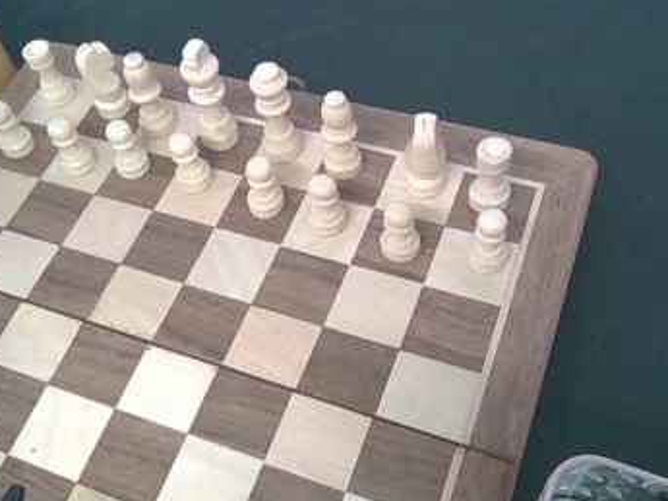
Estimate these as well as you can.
Of the surface at (395,167) and the surface at (239,14), the shallower in depth is the surface at (395,167).
The surface at (552,281) is at a depth of 29.3 cm.
Relative to the camera, the surface at (111,403) sits at a depth of 27.9 cm.
